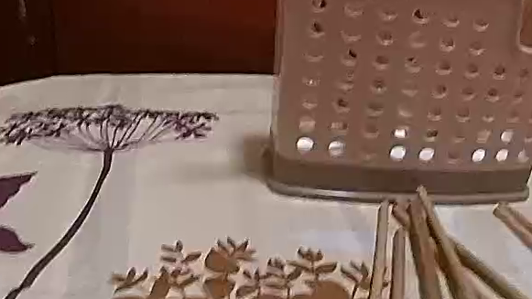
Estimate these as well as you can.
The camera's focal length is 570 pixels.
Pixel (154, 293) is 0 mm above the tabletop.
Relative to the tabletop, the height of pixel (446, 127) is 52 mm.
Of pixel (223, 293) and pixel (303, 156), pixel (303, 156) is higher.
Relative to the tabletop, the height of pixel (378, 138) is 42 mm.
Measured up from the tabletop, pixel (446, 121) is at 56 mm.
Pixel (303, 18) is 109 mm above the tabletop.
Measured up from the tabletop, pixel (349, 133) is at 44 mm.
